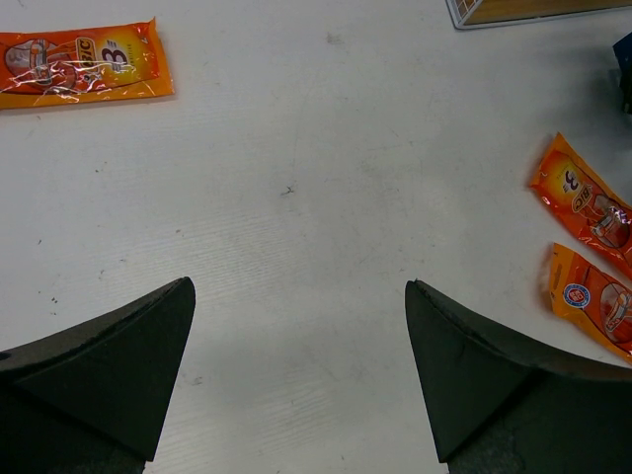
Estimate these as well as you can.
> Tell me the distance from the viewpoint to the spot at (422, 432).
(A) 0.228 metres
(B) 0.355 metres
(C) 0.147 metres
(B)
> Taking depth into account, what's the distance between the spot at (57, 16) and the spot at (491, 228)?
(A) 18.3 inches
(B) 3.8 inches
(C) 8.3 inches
(A)
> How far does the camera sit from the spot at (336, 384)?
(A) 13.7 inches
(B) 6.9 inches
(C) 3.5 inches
(A)
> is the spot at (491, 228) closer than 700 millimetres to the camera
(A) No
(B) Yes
(B)
